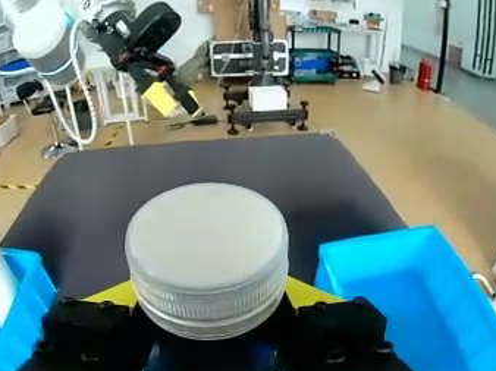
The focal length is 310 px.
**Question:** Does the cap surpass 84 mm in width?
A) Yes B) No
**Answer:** B

